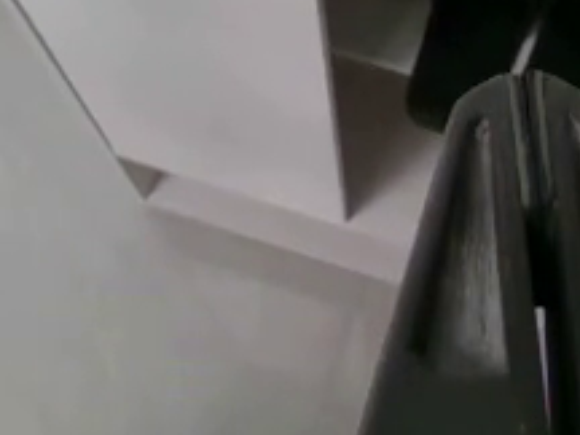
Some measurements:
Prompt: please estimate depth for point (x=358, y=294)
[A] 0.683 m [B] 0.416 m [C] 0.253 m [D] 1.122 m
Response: [D] 1.122 m

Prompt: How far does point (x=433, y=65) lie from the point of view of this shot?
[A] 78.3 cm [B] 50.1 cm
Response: [A] 78.3 cm

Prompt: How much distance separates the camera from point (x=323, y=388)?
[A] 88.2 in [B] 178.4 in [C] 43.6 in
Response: [C] 43.6 in

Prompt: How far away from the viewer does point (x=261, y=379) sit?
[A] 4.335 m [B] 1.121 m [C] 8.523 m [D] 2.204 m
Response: [B] 1.121 m

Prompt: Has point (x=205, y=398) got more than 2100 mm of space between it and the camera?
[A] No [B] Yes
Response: [A] No

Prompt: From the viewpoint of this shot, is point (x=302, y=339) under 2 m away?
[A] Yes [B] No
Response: [A] Yes

